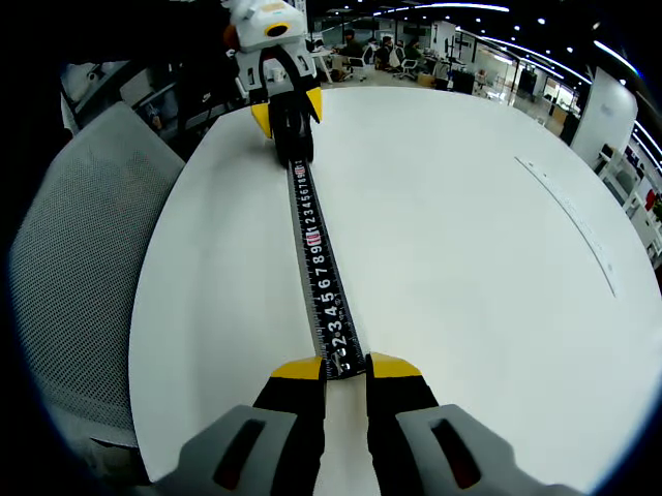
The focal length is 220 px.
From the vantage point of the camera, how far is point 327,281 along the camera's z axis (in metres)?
0.146

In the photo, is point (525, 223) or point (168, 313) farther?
point (525, 223)

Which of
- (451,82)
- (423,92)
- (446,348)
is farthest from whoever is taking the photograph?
(451,82)

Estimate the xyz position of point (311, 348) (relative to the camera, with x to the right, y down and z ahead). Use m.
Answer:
(-0.018, 0.062, 0.132)

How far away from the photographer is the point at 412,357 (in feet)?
0.412

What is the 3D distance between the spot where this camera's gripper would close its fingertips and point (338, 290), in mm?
41

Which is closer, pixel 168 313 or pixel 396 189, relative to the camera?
pixel 168 313

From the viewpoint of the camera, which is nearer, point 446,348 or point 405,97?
point 446,348

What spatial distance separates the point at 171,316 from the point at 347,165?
9.65 inches

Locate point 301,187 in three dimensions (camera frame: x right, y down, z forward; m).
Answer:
(-0.037, -0.066, 0.209)

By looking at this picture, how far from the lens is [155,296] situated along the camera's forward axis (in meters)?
0.158

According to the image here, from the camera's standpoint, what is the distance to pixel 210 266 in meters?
0.174

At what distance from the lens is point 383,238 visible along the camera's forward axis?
0.593 ft

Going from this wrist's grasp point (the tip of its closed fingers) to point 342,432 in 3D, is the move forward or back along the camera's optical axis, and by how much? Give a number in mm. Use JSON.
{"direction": "back", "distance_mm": 26}

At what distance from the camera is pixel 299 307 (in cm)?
15.0

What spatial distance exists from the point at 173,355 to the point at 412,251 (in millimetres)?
217

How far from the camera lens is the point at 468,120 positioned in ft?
1.198

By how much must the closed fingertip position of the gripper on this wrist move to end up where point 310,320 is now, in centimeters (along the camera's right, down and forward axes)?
(-2.3, -1.6, 1.8)

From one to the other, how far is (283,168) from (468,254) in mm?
224

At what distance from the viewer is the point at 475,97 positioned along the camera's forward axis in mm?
545

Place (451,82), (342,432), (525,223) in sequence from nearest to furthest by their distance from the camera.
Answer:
1. (342,432)
2. (525,223)
3. (451,82)

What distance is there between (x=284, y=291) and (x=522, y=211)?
0.282m

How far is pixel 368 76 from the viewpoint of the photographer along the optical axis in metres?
3.428

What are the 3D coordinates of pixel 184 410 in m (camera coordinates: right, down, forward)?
(-0.116, 0.118, 0.101)

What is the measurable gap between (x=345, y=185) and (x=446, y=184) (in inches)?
4.56

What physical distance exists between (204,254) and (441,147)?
0.336 meters

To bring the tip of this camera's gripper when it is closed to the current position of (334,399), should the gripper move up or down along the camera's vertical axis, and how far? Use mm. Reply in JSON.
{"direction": "down", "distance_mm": 27}
